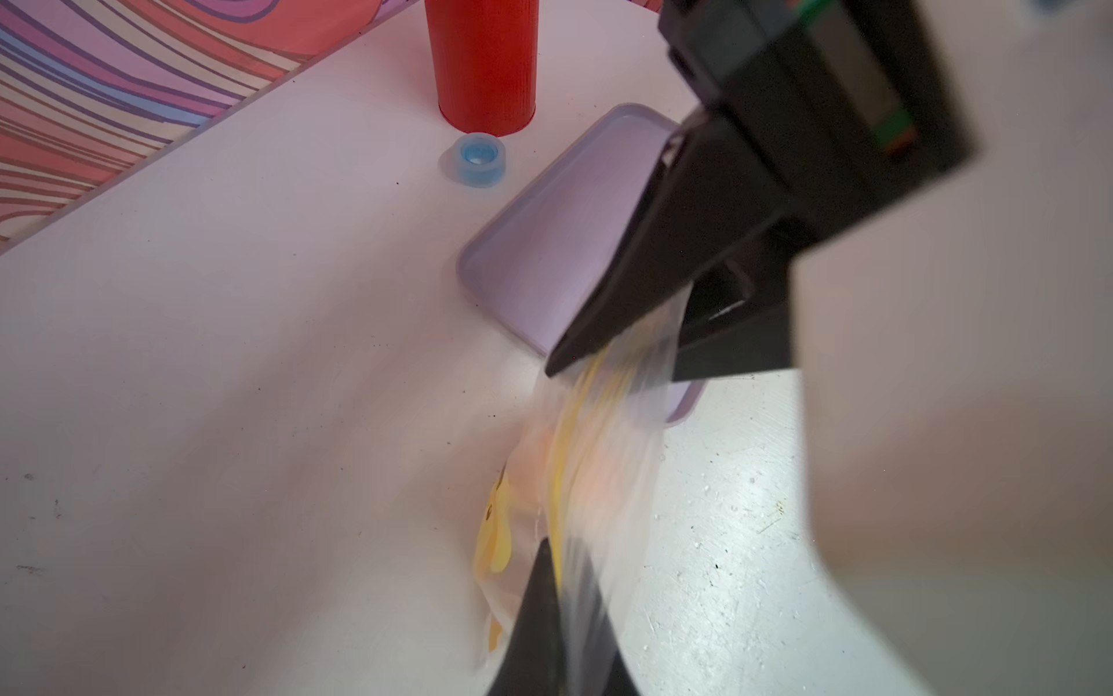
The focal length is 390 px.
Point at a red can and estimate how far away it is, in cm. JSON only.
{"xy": [481, 32], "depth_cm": 34.5}
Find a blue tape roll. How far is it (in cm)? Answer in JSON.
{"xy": [477, 151], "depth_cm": 38.7}
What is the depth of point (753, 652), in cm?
23.4
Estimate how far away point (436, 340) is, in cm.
30.1
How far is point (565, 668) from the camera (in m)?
0.06
